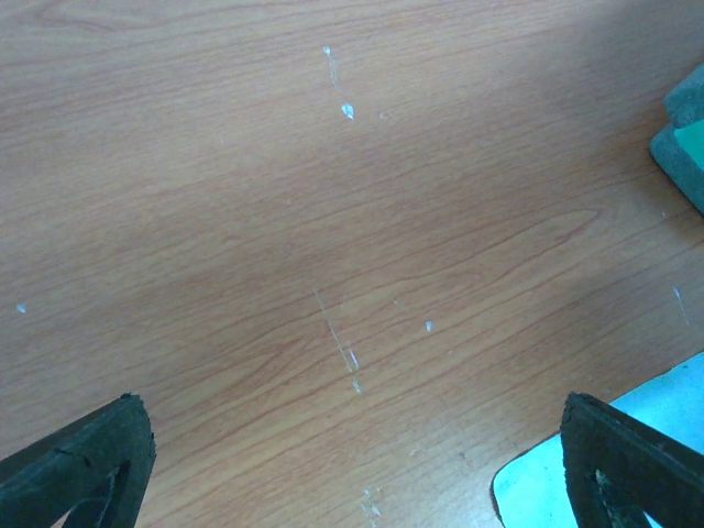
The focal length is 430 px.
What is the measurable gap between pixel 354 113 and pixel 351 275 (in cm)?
7.9

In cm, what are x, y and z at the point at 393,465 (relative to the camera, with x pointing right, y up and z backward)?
(1.8, -8.0, -17.0)

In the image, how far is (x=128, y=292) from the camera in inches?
6.73

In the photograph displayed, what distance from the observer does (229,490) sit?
0.16 meters

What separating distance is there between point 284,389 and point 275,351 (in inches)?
0.61

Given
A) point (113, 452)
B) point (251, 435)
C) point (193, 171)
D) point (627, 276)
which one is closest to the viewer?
point (113, 452)

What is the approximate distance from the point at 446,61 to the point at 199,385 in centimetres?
19.5

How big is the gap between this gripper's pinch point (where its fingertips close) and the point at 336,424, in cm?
8.1

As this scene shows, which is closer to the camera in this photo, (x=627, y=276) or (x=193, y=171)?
(x=193, y=171)

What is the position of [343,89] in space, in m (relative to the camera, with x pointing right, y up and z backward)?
(-0.002, 0.085, -0.208)

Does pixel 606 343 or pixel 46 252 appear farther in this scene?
pixel 606 343

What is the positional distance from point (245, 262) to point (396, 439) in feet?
0.31

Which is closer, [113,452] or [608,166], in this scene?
[113,452]

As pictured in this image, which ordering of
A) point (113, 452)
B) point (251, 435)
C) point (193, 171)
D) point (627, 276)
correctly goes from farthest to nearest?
point (627, 276) → point (193, 171) → point (251, 435) → point (113, 452)

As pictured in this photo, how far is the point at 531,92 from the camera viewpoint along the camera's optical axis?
0.23m

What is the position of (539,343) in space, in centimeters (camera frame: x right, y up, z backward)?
(8.6, -3.5, -19.2)

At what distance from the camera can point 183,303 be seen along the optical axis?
173mm

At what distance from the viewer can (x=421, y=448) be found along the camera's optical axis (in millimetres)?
174

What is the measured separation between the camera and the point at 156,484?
0.512 ft

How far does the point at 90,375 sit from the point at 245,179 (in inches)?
3.91

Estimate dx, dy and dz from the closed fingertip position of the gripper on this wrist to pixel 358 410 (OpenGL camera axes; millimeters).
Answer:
(3, -24, -78)

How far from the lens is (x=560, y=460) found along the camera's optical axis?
0.18 metres

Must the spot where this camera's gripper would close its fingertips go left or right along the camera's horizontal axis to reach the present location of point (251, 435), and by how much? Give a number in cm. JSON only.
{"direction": "left", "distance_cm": 3.9}

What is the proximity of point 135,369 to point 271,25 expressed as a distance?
17.1cm

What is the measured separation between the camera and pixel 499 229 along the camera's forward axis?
0.667 ft

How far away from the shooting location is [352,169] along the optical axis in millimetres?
199

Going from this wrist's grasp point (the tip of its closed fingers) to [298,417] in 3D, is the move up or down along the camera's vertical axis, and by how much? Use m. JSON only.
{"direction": "down", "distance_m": 0.025}
